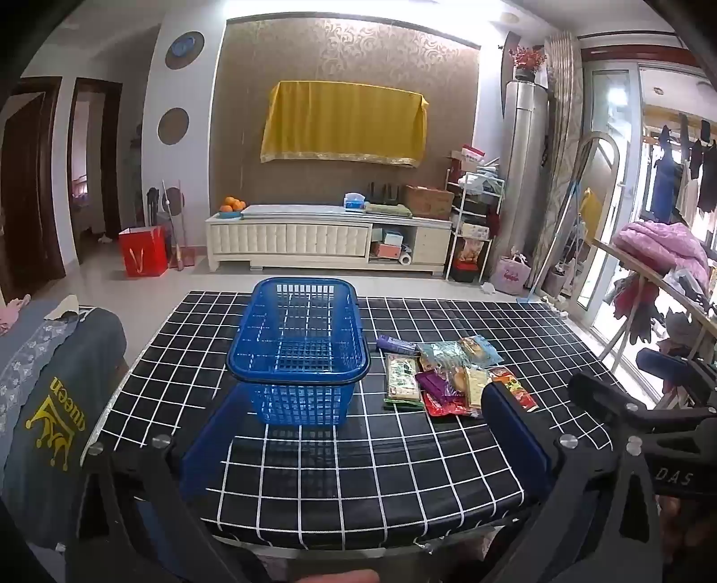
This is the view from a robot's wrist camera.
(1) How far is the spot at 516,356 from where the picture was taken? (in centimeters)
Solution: 55.2 cm
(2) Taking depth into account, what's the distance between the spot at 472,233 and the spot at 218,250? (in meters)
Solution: 1.762 m
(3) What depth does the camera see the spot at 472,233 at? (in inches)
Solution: 70.0 in
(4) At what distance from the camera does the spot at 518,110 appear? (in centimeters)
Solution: 140.2 cm
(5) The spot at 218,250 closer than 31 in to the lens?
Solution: No
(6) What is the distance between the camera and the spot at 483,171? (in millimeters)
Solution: 1632 mm
